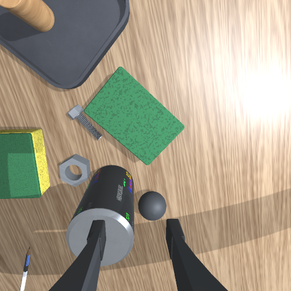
Seen from the camera, the sponge at 133,116 lies at a depth of 24.0 cm.
Seen from the camera, the ball at 152,206 lies at a depth of 27.0 cm.
Seen from the camera, the nut at 72,176 lies at a depth of 28.2 cm.
